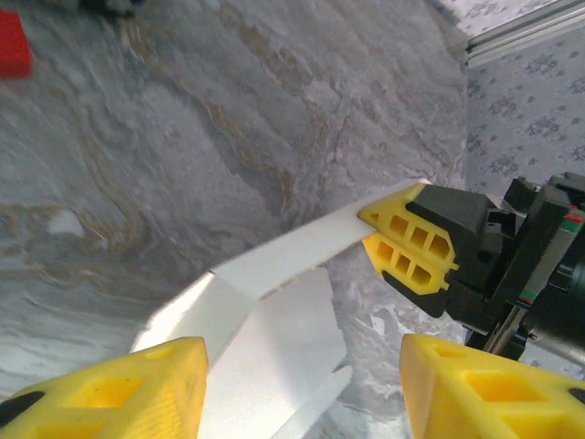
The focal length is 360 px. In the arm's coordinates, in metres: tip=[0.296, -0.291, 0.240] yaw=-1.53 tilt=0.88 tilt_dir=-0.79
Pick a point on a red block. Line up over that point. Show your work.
Red block: pixel (15, 50)
Going straight down, the gripper lands at: (213, 328)
Error right in the image ≈ -0.059 m
Error up in the image ≈ 0.148 m
Image right, in the arm's axes = (cos(yaw), sin(yaw)) = (cos(-1.53), sin(-1.53)) = (0.041, -0.999)
Image up, in the arm's axes = (-sin(yaw), cos(yaw)) = (0.999, 0.041)
Move = error right × image right + error up × image up = -0.059 × (0.041, -0.999) + 0.148 × (0.999, 0.041) = (0.145, 0.065) m
Goal = tip + move = (0.296, -0.291) + (0.145, 0.065) = (0.441, -0.226) m
Distance to move = √(0.145² + 0.065²) = 0.159 m
Lined up to begin with (within 0.02 m)? 0.159 ≥ 0.02, so no
